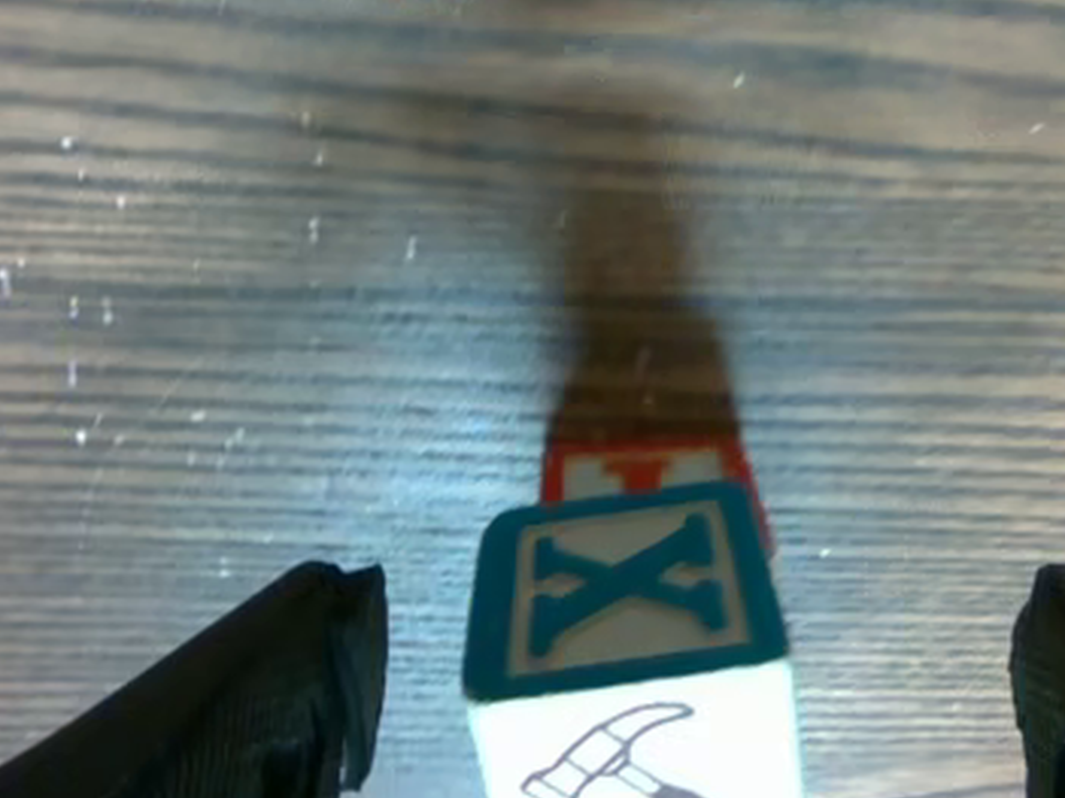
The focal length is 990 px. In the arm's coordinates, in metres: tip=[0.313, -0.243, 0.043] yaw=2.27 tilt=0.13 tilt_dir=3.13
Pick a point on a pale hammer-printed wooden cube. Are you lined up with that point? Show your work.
Pale hammer-printed wooden cube: at (632, 690)
Going straight down, the gripper lands at: (654, 621)
Offset right in the picture ≈ -0.003 m
Offset up in the picture ≈ -0.002 m
Picture right, in the arm's axes = (cos(yaw), sin(yaw)) = (cos(2.27), sin(2.27)) = (-0.644, 0.765)
Picture up, in the arm's axes = (-sin(yaw), cos(yaw)) = (-0.765, -0.644)
Move = offset right × picture right + offset up × picture up = -0.003 × (-0.644, 0.765) + (-0.002) × (-0.765, -0.644) = (0.003, -0.001) m
New position = tip + move = (0.313, -0.243) + (0.003, -0.001) = (0.316, -0.244) m
Distance to move = √(0.003² + (-0.001)²) = 0.003 m
Lined up (within 0.02 m)? 0.003 < 0.02, so yes
